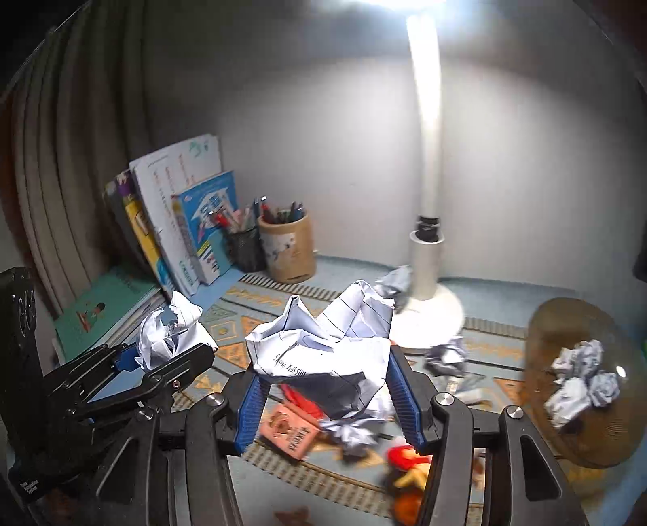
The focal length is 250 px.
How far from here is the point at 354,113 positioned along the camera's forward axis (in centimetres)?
32.6

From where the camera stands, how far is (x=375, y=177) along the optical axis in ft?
1.242

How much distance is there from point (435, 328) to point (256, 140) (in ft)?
1.535

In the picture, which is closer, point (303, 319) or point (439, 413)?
point (439, 413)

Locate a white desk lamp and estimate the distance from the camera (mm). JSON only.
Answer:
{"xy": [426, 308], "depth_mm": 361}

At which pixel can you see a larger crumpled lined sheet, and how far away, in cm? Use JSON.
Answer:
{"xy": [320, 348], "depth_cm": 10.9}

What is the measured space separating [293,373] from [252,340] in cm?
2.2

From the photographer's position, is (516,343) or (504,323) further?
(504,323)

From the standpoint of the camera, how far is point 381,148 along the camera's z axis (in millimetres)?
344

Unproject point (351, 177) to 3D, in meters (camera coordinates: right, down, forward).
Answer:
(0.043, -0.186, 0.396)

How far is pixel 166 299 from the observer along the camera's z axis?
0.459 m

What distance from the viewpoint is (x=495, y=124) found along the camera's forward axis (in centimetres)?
23.9

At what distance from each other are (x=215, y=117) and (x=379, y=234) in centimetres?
44.3

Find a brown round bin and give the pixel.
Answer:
(541,319)

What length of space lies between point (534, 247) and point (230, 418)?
465mm

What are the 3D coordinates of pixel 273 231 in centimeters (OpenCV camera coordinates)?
(-9.0, -9.4, 41.3)

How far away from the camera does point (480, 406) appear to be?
23.5 centimetres

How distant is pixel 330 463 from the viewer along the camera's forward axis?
21.4 cm

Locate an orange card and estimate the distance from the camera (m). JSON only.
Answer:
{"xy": [293, 435], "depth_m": 0.222}

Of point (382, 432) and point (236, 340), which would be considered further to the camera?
point (236, 340)

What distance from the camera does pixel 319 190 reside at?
437mm
